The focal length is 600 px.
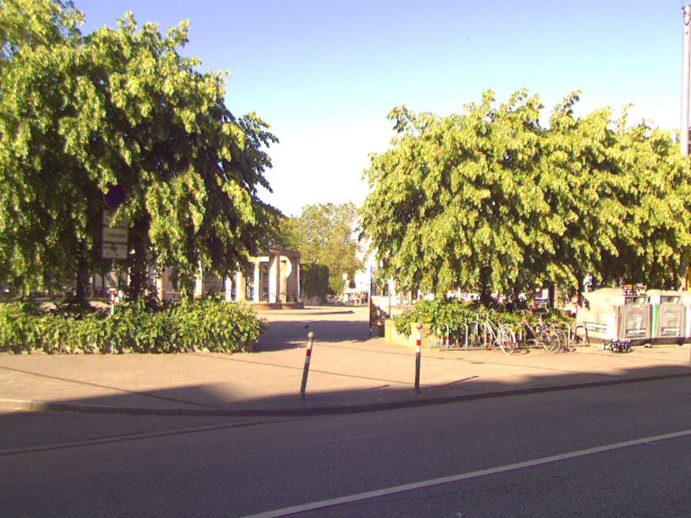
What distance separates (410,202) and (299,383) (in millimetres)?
8485

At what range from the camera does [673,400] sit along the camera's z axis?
8691 mm

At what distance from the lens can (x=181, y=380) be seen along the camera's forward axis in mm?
9489

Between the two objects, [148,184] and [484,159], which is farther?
[484,159]

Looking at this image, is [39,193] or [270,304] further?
[270,304]

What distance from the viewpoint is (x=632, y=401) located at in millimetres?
8662

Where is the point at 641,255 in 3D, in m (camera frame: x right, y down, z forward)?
(9.23, -0.11, 18.94)

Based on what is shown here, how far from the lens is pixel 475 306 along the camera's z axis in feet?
53.2

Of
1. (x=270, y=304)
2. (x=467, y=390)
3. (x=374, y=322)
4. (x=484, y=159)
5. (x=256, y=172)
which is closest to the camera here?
(x=467, y=390)

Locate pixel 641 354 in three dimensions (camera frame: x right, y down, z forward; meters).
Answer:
(7.29, 2.27, 14.87)

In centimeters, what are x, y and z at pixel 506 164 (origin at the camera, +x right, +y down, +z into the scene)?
(448, -251, 1690)

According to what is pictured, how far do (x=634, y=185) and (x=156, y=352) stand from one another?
14871 mm

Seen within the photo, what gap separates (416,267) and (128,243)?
299 inches

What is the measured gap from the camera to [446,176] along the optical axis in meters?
16.0

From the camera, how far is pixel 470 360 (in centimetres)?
1290

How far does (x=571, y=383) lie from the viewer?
1089 cm

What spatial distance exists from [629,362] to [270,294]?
2411 centimetres

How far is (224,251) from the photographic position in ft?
48.1

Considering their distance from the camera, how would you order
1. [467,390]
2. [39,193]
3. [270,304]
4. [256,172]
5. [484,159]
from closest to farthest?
1. [467,390]
2. [39,193]
3. [256,172]
4. [484,159]
5. [270,304]

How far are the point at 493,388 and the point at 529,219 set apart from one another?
7731 millimetres

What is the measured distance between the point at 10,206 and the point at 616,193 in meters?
16.5

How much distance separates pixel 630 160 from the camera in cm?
1860
